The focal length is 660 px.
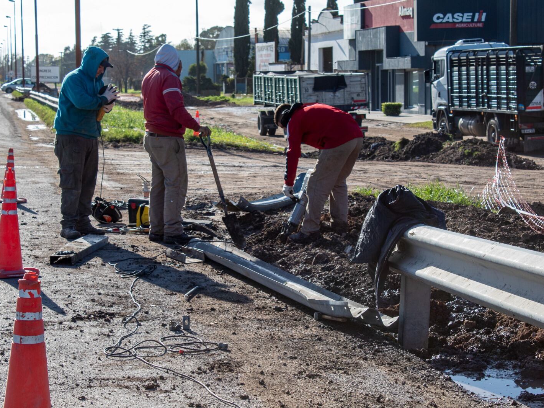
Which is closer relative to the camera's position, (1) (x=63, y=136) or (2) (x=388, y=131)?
(1) (x=63, y=136)

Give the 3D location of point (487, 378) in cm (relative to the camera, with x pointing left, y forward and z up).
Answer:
(-132, 399, -107)

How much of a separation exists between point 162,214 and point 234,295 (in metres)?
2.44

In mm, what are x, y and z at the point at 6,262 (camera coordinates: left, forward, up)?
(2371, 5902, -522)

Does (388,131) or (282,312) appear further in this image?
(388,131)

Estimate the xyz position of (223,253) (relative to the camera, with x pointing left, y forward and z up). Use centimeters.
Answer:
(49, 663, -50)

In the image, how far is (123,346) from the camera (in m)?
4.31

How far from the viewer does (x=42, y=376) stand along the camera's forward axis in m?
3.13

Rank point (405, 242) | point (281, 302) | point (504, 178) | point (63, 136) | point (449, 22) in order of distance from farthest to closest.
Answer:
point (449, 22)
point (504, 178)
point (63, 136)
point (281, 302)
point (405, 242)

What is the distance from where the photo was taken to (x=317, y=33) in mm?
53447

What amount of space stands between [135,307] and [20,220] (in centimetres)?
413

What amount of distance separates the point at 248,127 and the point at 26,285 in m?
29.8

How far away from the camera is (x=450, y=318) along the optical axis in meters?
5.01

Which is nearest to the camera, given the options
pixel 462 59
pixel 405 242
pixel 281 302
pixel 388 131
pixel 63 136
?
pixel 405 242

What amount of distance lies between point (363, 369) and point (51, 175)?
10833mm

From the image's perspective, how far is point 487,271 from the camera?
368cm

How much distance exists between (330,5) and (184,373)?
79.1 m

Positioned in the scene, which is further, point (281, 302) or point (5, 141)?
point (5, 141)

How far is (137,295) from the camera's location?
18.1ft

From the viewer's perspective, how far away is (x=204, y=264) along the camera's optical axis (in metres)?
6.71

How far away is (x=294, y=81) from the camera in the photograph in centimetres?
2530

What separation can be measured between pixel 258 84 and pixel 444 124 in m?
10.4

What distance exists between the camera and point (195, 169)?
49.2 ft
